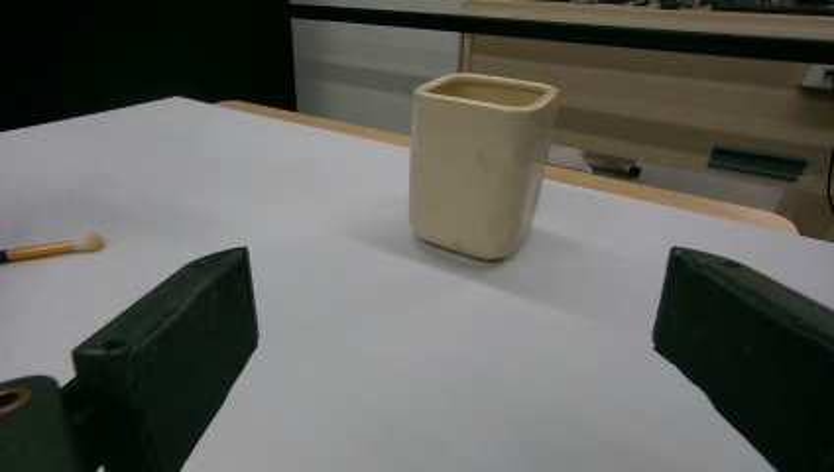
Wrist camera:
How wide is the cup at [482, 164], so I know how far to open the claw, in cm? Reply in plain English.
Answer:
8.8 cm or so.
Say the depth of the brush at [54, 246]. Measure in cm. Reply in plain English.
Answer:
Its depth is about 28.4 cm.
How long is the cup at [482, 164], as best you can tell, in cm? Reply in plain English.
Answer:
About 13.0 cm.
